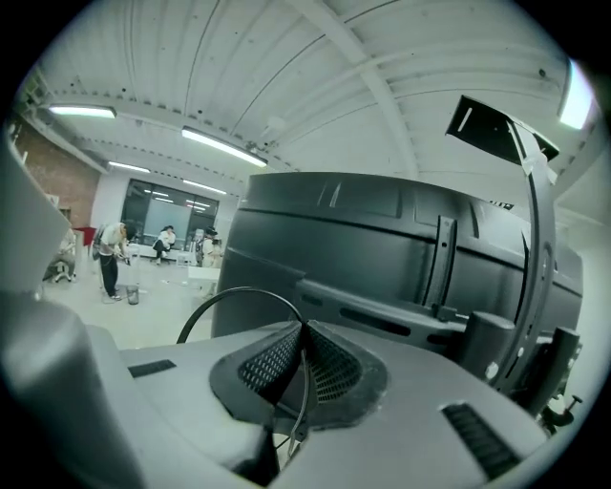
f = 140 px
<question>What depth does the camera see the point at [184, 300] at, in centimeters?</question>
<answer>223.7 centimeters</answer>
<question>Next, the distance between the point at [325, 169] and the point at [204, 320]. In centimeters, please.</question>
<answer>326.0 centimeters</answer>
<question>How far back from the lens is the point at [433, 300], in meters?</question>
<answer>0.154 meters</answer>
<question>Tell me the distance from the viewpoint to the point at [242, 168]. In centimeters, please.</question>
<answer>277.4 centimeters</answer>
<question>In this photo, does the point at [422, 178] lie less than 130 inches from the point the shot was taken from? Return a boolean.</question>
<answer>true</answer>
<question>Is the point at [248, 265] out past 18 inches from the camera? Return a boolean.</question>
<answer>false</answer>
